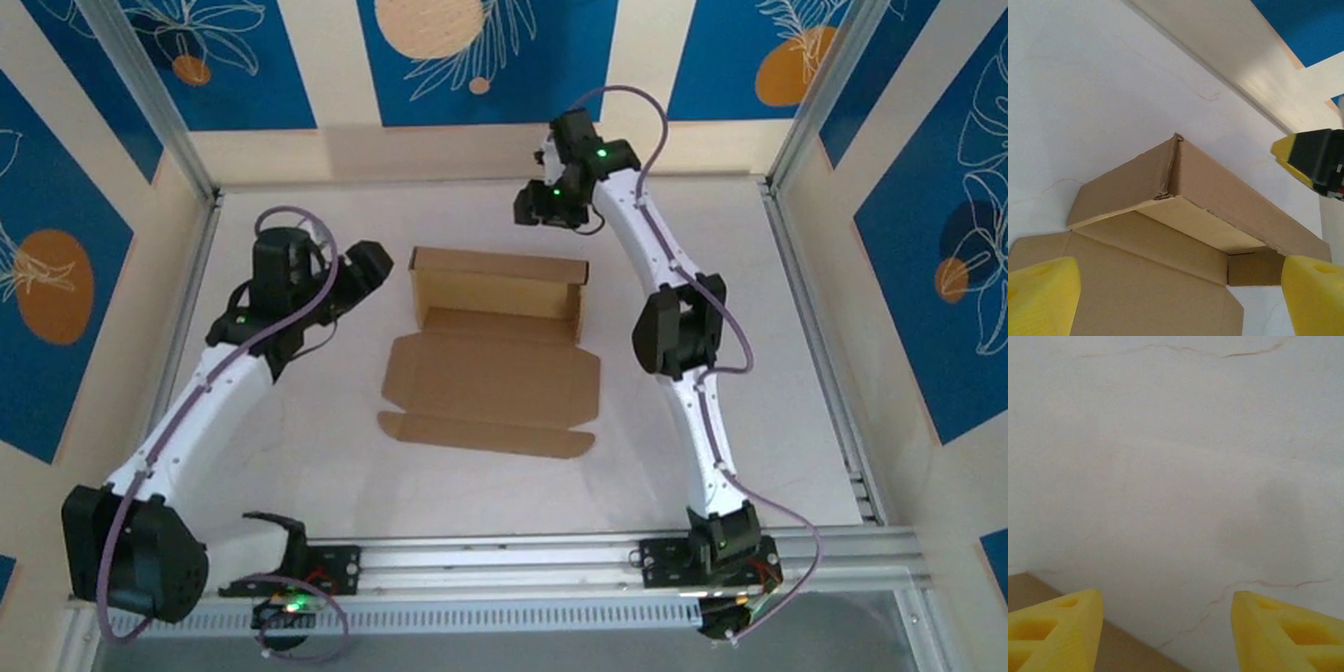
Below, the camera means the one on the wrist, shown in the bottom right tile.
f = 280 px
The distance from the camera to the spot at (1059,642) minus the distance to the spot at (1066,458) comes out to -20.1 cm.
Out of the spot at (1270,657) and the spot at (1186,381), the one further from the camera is the spot at (1186,381).
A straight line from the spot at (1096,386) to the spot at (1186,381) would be 8.6 cm long.
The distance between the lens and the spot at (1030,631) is 7.0 cm.
